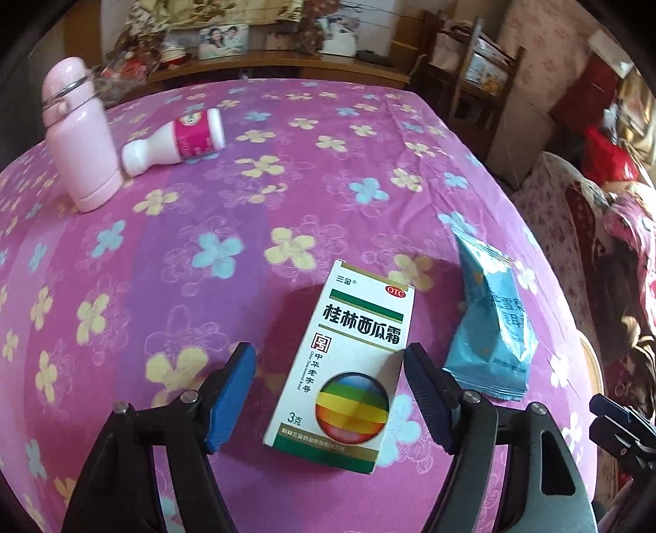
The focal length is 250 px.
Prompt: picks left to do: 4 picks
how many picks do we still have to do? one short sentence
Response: There are 4 picks left to do.

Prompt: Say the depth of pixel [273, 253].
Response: Depth: 0.171 m.

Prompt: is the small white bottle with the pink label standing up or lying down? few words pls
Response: Lying on its side

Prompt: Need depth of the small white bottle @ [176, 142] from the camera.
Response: The depth is 0.183 m.

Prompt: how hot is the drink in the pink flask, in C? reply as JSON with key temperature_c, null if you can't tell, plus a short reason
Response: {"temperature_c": null, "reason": "can't tell the temperature from a photo"}

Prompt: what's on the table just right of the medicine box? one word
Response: Packet

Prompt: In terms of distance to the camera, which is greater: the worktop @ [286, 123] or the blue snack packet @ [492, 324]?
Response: Farther: the worktop

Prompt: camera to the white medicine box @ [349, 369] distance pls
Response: It's 0.108 m away.

